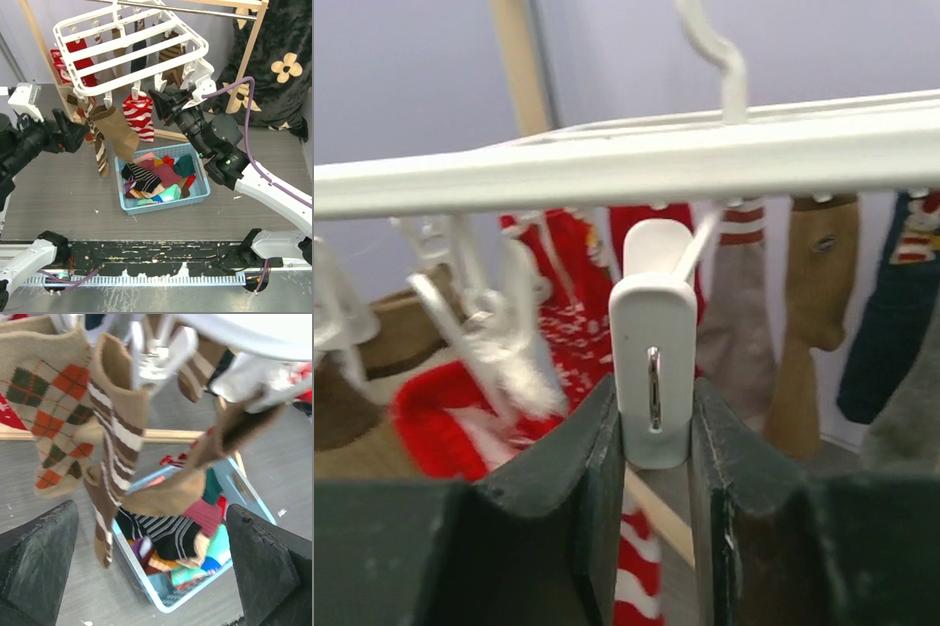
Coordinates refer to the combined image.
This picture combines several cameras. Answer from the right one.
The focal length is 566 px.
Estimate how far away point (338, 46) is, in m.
0.601
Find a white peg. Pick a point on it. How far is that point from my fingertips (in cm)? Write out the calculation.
Where the fingertips would meet: at (654, 388), depth ~ 14.9 cm
White peg: at (654, 325), depth ~ 10.5 cm
Ahead = object depth - fingertip depth = 10.5 - 14.9 = -4.4 cm
Right of the fingertips ~ 0.1 cm
Down from the fingertips ~ -1.7 cm
Straight-line distance = sqrt(ahead**2 + right**2 + down**2) = sqrt((-4.4)**2 + 0.1**2 + (-1.7)**2) = 4.7 cm
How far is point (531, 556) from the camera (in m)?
0.055
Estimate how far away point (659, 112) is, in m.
0.700
